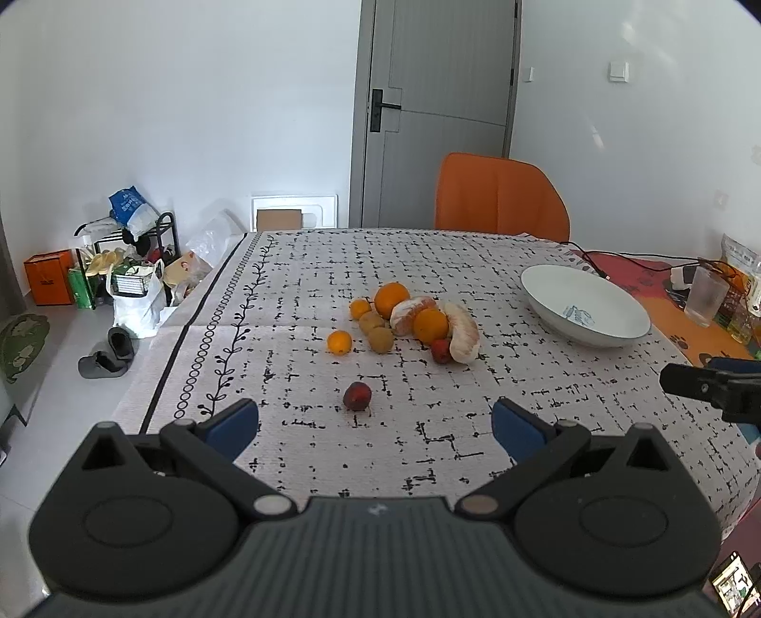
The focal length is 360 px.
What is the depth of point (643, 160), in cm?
85.9
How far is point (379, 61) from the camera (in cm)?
144.6
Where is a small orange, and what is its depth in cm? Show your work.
Pixel: (432, 324)
Opposite edges: (430, 307), (430, 343)
Apparent size = 343 − 307 = 36 px
Real size ≈ 3.8 cm
Distance from the camera = focal length × real size ÷ apparent size = 360 × 3.8 ÷ 36 = 38.0 cm
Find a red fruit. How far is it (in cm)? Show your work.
Pixel: (357, 395)
Opposite edges: (352, 411), (363, 382)
Apparent size = √((363 − 352)² + (411 − 382)²) = 31 px
Real size ≈ 2.5 cm
Distance from the camera = focal length × real size ÷ apparent size = 360 × 2.5 ÷ 31 = 29.0 cm
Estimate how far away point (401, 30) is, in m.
1.359
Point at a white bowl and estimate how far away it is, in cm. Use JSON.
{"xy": [582, 305], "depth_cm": 47.4}
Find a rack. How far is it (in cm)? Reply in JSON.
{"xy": [162, 226], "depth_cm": 159.5}
